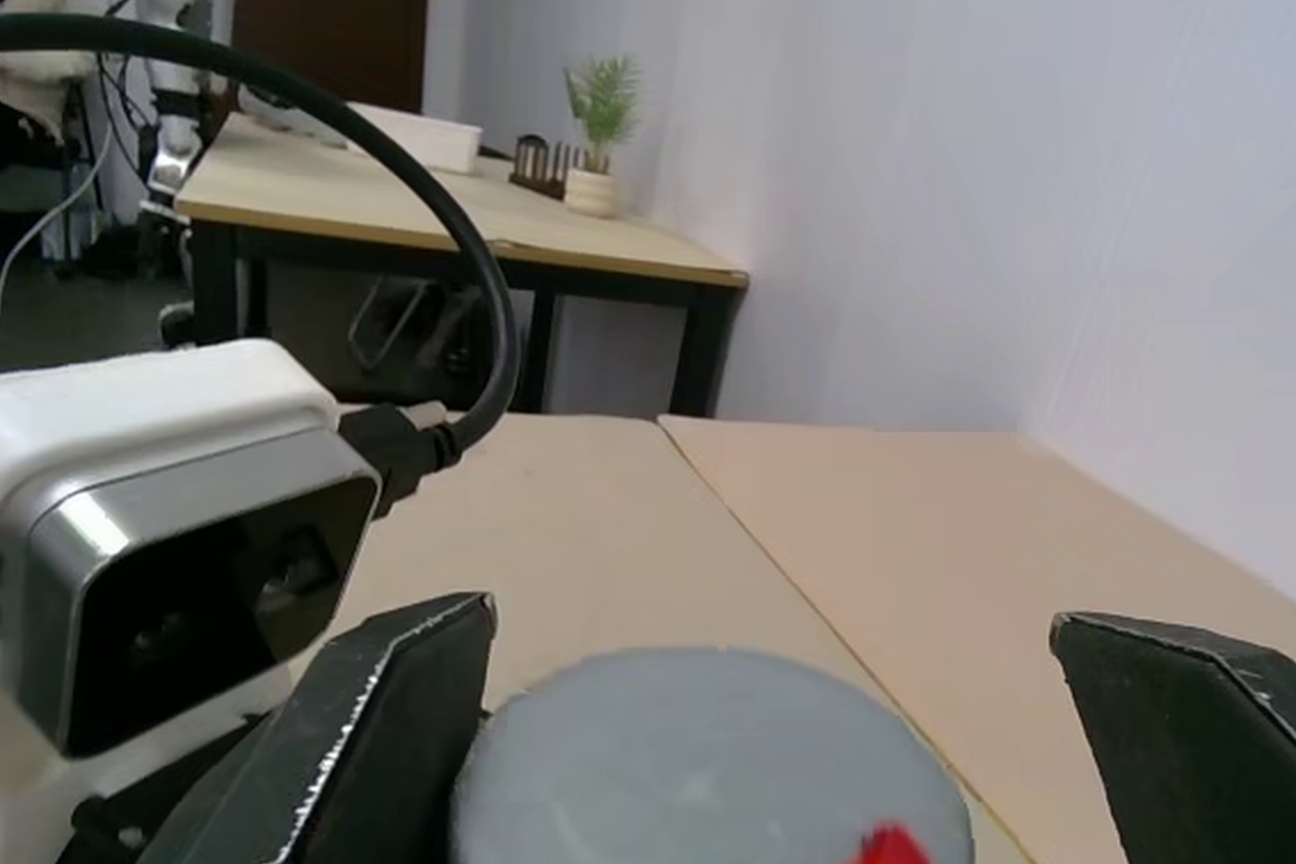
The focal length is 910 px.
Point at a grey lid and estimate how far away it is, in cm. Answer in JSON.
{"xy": [664, 798], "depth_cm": 7.2}
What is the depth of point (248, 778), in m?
0.06
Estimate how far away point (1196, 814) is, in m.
0.07
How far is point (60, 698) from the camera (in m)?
0.11
